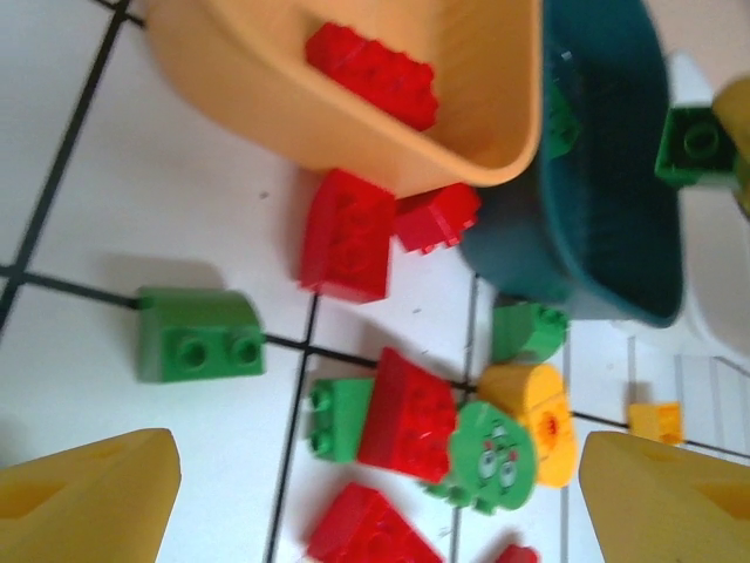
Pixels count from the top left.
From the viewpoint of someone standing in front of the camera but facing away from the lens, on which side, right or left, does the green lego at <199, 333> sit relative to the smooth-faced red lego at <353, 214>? Left
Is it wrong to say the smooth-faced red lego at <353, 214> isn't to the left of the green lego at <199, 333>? No
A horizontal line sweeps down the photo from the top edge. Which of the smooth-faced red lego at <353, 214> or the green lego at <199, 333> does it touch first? The smooth-faced red lego
